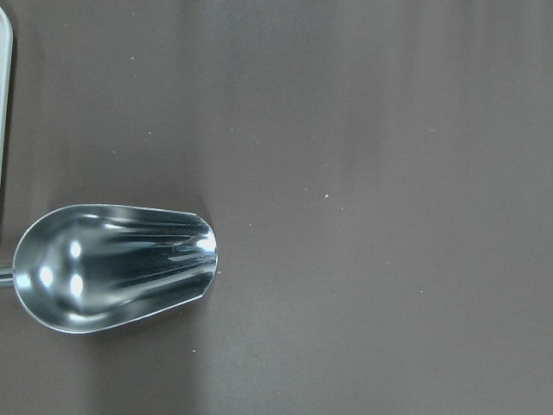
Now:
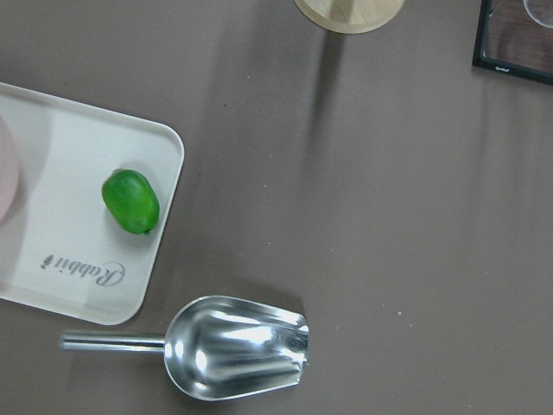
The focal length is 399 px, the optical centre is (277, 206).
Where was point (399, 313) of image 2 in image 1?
[326, 196]
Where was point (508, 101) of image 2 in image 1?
out of view
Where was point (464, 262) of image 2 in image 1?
[402, 121]
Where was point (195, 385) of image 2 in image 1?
[70, 317]
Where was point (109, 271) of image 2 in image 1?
out of view
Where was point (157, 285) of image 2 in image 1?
[15, 206]
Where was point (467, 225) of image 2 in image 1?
[403, 73]
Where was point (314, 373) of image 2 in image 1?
[229, 282]
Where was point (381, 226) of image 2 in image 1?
[291, 91]
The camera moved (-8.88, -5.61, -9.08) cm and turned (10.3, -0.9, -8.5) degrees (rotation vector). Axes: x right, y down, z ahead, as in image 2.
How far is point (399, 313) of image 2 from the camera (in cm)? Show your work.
In image 1: (326, 196)
Lens distortion: small
With the camera's turn undone = (326, 196) rotated by (-10.3, 0.9, 8.5) degrees = (329, 276)
Shift in x = 329 - 399 = -70 px
Pixels from centre = 329 - 277 = 52 px
Depth = (focal length · move right - pixels from centre · move ahead) / shift = (399 · (-8.88) - 52 · (-9.08)) / (-70) = (-3543.12 - (-472.16)) / (-70) = -3070.96 / (-70) = 43.9 cm
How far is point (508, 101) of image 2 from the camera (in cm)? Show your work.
In image 1: out of view, so can't triangulate
Depth ≈ 47.8 cm
